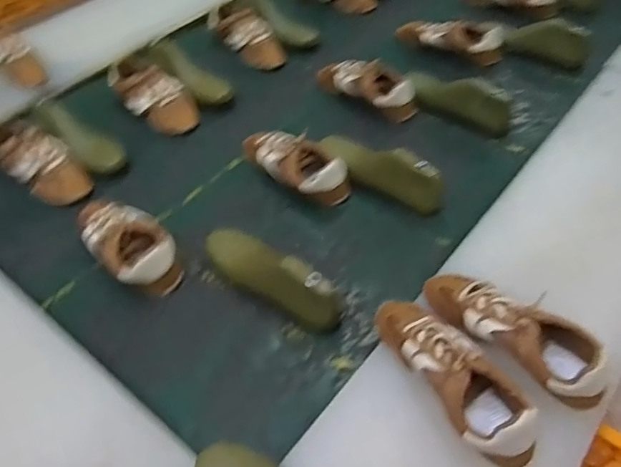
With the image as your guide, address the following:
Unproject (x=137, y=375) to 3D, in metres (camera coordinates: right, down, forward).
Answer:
(-0.214, 0.176, 0.668)

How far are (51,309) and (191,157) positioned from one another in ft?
1.223

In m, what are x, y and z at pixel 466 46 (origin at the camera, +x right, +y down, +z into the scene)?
(0.321, -0.385, 1.114)

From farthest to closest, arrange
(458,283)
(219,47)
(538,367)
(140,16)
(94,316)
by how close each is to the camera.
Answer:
1. (140,16)
2. (219,47)
3. (94,316)
4. (458,283)
5. (538,367)

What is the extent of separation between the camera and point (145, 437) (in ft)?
1.934

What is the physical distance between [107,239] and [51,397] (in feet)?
0.789

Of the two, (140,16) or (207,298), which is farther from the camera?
(140,16)

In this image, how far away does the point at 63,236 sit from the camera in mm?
846

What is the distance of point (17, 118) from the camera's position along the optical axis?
0.965 metres

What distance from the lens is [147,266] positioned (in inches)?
29.28

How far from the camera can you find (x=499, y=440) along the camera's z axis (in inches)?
20.14

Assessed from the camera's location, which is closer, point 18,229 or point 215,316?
point 215,316

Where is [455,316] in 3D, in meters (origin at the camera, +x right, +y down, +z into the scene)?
(0.172, 0.098, 0.640)

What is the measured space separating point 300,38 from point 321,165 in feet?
1.675

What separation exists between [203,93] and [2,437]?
0.693m

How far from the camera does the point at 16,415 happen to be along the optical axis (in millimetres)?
585

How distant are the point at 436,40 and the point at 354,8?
0.264 meters

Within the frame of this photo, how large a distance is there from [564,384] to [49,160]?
2.706 ft

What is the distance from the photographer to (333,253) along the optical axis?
33.35 inches

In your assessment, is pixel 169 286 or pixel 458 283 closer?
pixel 458 283

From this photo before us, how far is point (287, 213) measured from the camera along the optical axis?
0.875 metres

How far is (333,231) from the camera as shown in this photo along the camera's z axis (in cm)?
86.9

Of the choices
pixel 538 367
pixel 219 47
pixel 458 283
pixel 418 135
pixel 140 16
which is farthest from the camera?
pixel 140 16
